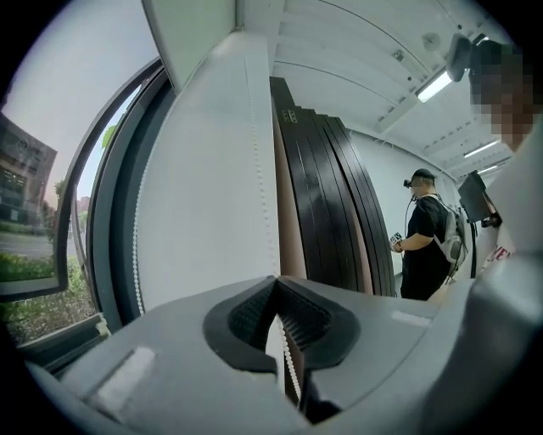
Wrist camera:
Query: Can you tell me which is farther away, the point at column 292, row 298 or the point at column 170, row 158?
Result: The point at column 170, row 158.
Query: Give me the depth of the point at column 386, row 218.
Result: Roughly 1321mm.
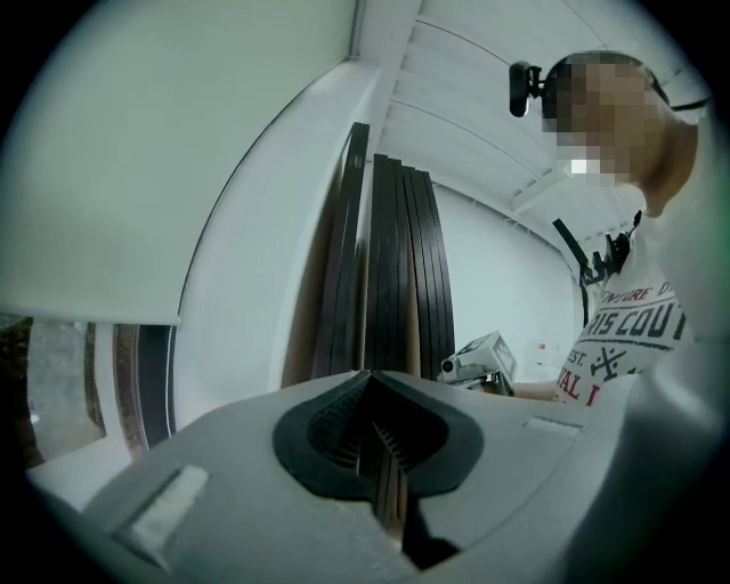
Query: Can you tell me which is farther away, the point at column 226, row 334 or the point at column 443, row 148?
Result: The point at column 443, row 148.
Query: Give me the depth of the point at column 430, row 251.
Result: Roughly 540mm.
